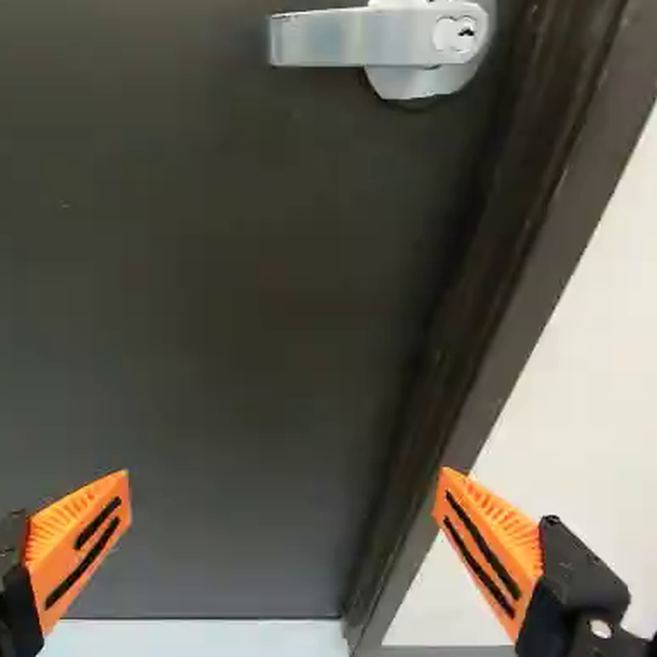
How long is the silver lever handle at (438, 33) from one end to the other? No need to be exact.
Answer:
Approx. 5 in.
